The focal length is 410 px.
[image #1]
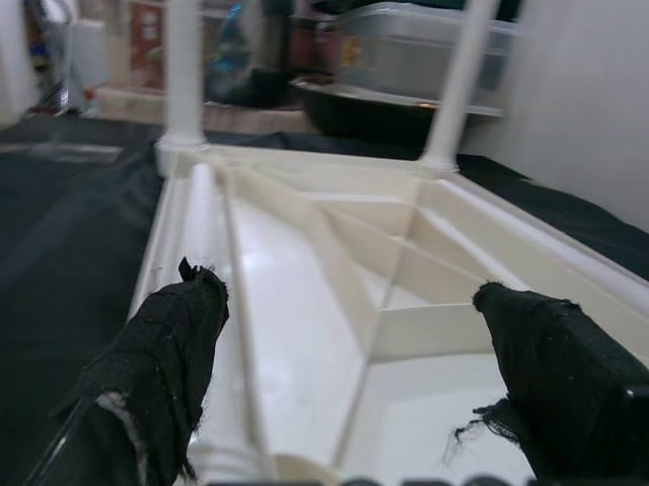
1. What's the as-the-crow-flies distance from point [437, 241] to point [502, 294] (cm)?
25.9
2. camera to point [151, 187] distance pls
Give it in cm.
41.1
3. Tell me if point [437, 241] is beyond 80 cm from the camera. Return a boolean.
False
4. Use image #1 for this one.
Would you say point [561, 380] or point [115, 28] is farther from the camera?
point [115, 28]
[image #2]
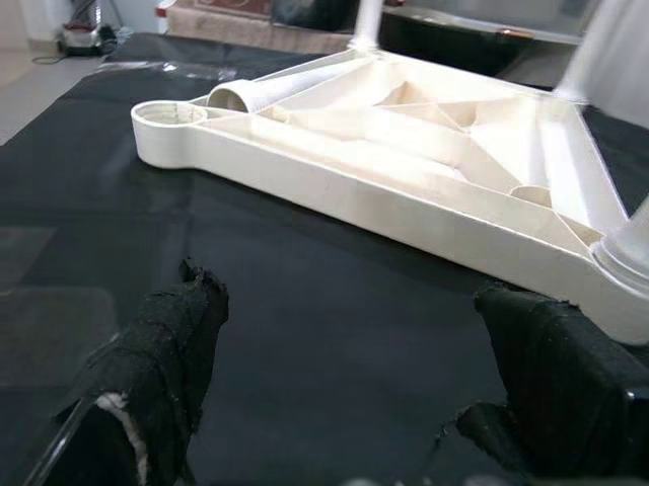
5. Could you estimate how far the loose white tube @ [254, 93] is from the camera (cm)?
34.1
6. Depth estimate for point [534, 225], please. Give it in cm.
25.2
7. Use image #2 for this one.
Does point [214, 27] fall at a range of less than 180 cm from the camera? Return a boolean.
True
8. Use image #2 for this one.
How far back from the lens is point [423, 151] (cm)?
38.1
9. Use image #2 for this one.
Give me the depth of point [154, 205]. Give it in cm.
26.5
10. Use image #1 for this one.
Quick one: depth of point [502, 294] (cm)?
9.5
